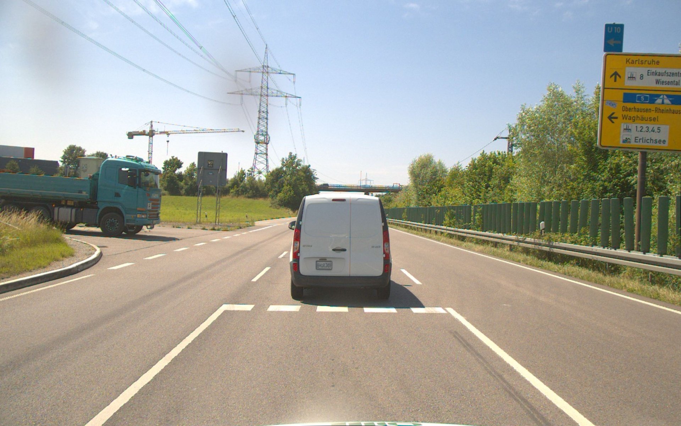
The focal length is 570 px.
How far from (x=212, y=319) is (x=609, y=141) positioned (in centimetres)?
1229

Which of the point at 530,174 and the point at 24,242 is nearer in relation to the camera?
the point at 24,242

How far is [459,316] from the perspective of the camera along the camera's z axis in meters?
8.45

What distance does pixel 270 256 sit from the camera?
61.0 ft

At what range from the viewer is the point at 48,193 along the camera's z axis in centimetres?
2585

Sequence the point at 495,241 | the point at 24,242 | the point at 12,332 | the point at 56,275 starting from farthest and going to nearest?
1. the point at 495,241
2. the point at 24,242
3. the point at 56,275
4. the point at 12,332

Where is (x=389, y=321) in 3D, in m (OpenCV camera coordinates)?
(0.60, 1.48, 7.99)

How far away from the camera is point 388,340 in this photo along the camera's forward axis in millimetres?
6822

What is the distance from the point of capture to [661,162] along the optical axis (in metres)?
18.0

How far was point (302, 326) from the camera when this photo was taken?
7556 millimetres

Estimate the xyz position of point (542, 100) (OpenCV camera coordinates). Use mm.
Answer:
(9468, -5006, 27561)

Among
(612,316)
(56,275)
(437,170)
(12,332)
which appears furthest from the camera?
(437,170)

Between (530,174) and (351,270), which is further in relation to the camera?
(530,174)

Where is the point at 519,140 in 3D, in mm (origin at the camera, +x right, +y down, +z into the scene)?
(8091, -3065, 26714)

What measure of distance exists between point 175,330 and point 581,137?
60.7ft

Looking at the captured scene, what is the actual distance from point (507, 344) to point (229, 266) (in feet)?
32.5

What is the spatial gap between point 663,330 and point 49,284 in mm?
10864

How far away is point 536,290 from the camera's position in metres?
11.4

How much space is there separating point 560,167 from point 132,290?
2018cm

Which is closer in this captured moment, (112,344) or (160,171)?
(112,344)

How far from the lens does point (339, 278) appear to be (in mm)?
9283

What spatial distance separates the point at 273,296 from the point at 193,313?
78.8 inches

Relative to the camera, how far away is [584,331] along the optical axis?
750 centimetres
